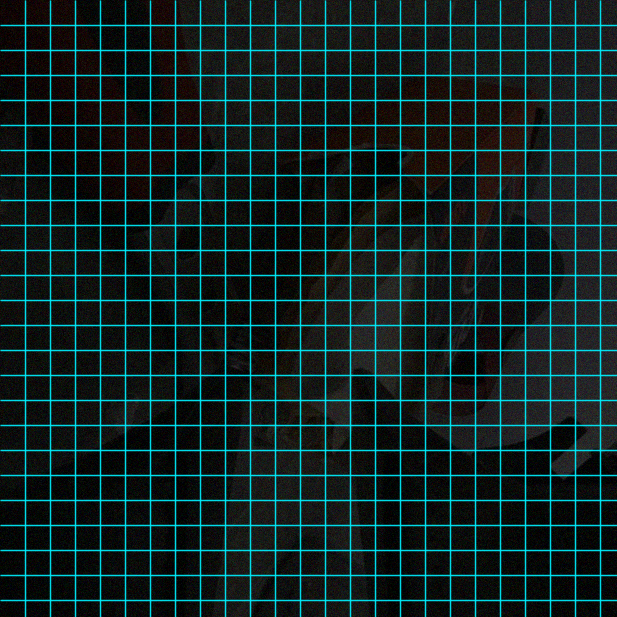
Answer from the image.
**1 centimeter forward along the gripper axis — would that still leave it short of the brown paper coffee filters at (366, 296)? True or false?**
true

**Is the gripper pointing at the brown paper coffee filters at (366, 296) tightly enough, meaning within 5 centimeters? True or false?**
true

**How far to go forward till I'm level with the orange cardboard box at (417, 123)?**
roughly 9 centimeters

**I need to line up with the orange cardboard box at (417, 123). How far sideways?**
right: 4 centimeters

